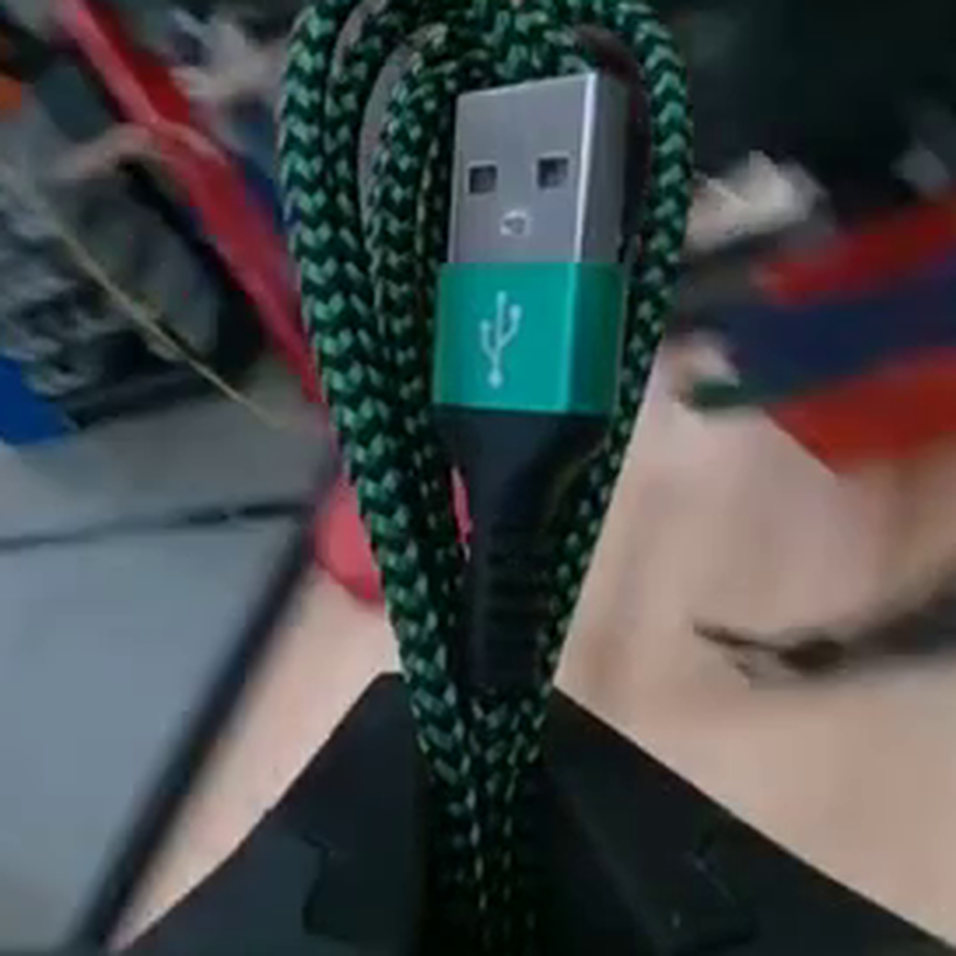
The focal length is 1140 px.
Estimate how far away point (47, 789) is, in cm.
248.4
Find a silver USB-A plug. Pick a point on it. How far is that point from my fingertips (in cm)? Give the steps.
Where the fingertips would meet: pixel (472, 738), depth ≈ 11.0 cm
Silver USB-A plug: pixel (541, 148), depth ≈ 8.2 cm
Ahead = object depth - fingertip depth = 8.2 - 11.0 = -2.8 cm
Right of the fingertips ≈ 0.3 cm
Down from the fingertips ≈ -4.8 cm
Distance = sqrt(ahead^2 + right^2 + down^2) = sqrt((-2.8)^2 + 0.3^2 + (-4.8)^2) = 5.6 cm
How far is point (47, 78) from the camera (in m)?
2.658
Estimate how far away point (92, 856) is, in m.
2.227
